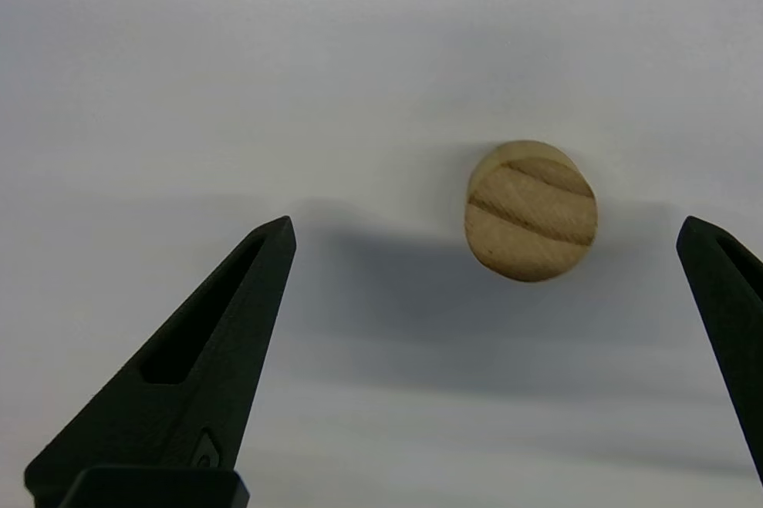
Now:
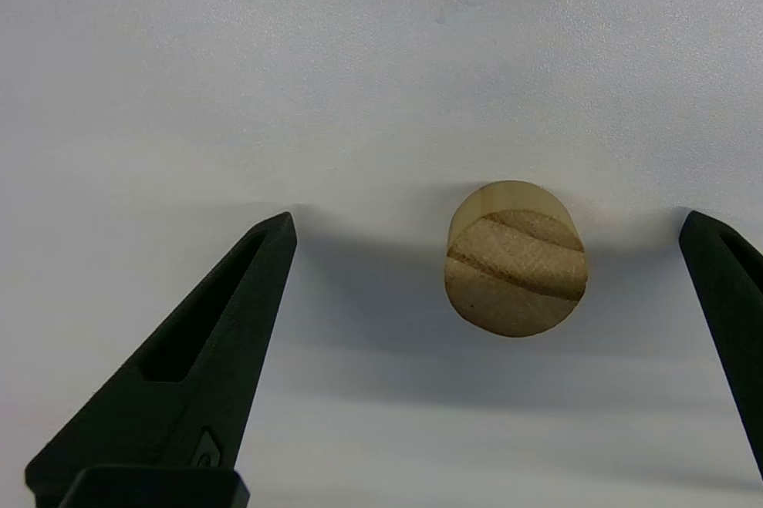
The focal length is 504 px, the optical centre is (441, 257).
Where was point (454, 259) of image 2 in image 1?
[475, 205]
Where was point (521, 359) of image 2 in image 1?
[531, 321]
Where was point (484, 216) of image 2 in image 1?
[502, 164]
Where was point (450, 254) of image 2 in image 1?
[470, 202]
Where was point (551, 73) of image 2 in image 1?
[566, 42]
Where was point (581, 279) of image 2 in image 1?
[591, 224]
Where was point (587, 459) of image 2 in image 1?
[592, 424]
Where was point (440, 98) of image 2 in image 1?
[461, 64]
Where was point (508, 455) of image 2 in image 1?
[515, 419]
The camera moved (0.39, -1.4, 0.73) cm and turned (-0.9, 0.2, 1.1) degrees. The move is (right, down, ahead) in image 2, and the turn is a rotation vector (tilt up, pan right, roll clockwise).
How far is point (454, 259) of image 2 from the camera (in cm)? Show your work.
Match in image 1: (475, 205)
Lens distortion: small
Without the rotation = (475, 205) rotated by (0.9, -0.2, -1.1) degrees = (472, 196)
Shift in y = 196 - 259 = -63 px
Pixels from centre = 196 - 257 = -61 px
Depth = (focal length * move down - pixels from centre * move ahead) / shift = (504 * (-1.4) - (-61) * 0.73) / (-63) = (-705.6 - (-44.53)) / (-63) = -661.07 / (-63) = 10.5 cm
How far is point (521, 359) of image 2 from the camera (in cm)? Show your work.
Match in image 1: (531, 321)
Lens distortion: small
Without the rotation = (531, 321) rotated by (0.9, -0.2, -1.1) degrees = (530, 311)
Shift in y = 311 - 359 = -48 px
Pixels from centre = 311 - 257 = 54 px
Depth = (focal length * move down - pixels from centre * move ahead) / shift = (504 * (-1.4) - 54 * 0.73) / (-48) = (-705.6 - 39.42) / (-48) = -745.02 / (-48) = 15.5 cm
